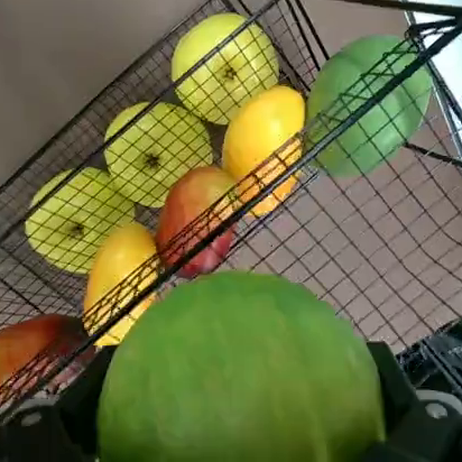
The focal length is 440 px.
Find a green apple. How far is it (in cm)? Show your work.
Position in the image: (72, 223)
Edges: (42, 255), (109, 177)
Apparent size = √((109 − 42)² + (255 − 177)²) = 103 px
Physical size ≈ 10.2 cm
Distance from the camera = focal length × physical size ÷ apparent size = 440 × 10.2 ÷ 103 = 43.6 cm
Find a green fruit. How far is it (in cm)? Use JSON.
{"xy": [241, 369], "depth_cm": 9.9}
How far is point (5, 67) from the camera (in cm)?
46.7
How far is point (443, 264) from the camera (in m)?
0.64
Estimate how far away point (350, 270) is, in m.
0.61
